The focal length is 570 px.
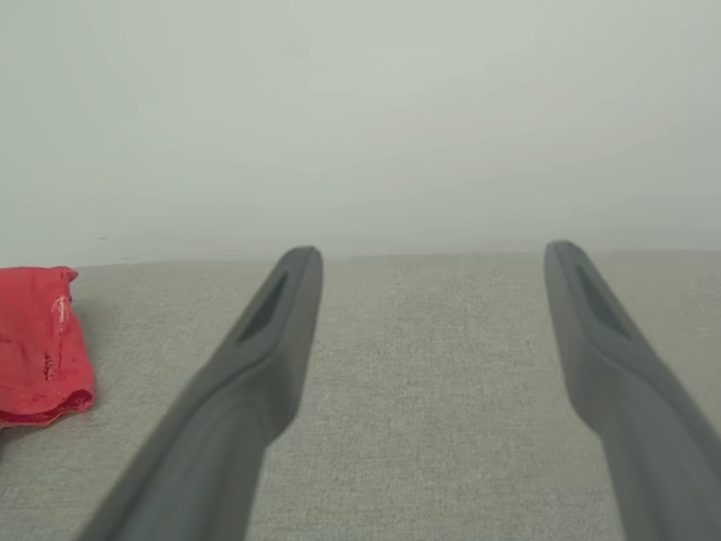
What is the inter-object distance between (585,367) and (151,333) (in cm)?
39.7

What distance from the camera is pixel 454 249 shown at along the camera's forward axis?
2.287ft

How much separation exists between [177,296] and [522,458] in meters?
0.306

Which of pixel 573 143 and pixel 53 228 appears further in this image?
pixel 53 228

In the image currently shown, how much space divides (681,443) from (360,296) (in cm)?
38.9

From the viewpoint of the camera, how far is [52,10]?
618 mm

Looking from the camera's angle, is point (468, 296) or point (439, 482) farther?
point (468, 296)

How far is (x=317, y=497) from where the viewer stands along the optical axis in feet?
0.949

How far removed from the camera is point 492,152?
2.066 feet

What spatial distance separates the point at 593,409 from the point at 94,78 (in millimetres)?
696

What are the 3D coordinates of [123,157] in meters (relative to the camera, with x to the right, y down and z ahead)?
(-0.272, -0.133, 0.694)

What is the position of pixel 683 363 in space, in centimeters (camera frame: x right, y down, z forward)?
(20.5, 6.1, 33.5)

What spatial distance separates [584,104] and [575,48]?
63 millimetres

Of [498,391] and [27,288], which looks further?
[27,288]

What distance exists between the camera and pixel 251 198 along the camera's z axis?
699 mm

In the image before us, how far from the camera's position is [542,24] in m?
0.553

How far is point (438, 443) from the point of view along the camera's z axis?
12.06 inches

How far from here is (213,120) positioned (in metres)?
0.655

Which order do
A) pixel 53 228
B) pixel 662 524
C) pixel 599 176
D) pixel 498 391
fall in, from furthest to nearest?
1. pixel 53 228
2. pixel 599 176
3. pixel 498 391
4. pixel 662 524

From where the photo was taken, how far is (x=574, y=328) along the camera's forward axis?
8.2 centimetres

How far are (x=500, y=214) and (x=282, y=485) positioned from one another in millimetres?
458

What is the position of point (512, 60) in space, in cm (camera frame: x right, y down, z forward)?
(16.2, -22.7, 57.5)

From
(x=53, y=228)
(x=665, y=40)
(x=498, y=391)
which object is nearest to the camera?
(x=498, y=391)
